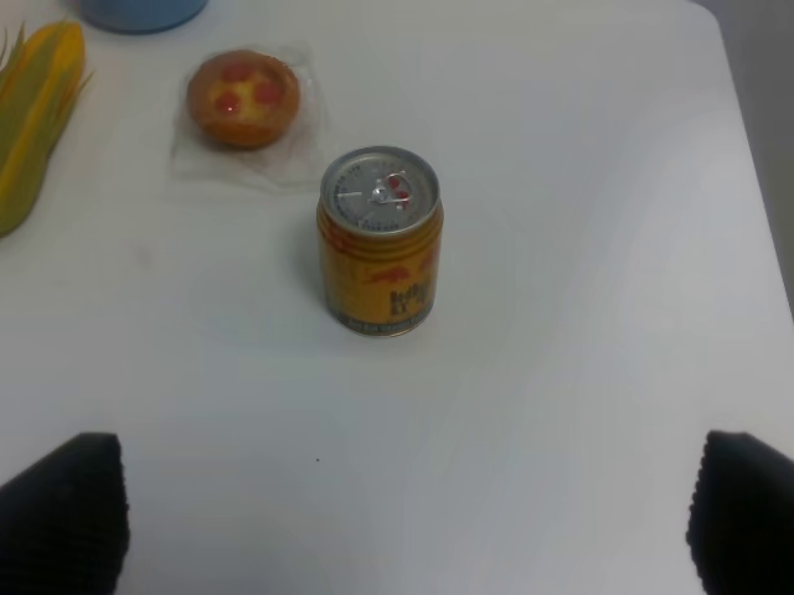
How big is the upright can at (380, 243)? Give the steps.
True span ≈ 10.4 cm
Edges: (380, 146), (380, 335)
Apparent span = 335 - 146 = 189 px
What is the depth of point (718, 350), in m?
0.42
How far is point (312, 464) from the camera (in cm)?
38.1
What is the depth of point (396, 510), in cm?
36.9
